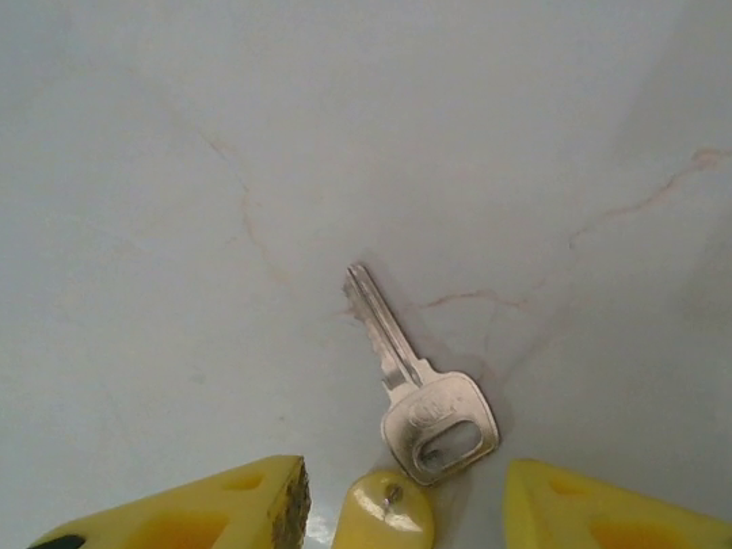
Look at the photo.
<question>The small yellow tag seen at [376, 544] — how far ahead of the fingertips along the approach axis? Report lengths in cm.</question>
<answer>0.9 centimetres.</answer>
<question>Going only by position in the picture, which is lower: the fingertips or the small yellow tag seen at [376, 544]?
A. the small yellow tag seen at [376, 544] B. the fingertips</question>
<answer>A</answer>
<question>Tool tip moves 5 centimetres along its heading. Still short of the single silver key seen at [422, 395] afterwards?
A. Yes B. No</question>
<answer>B</answer>
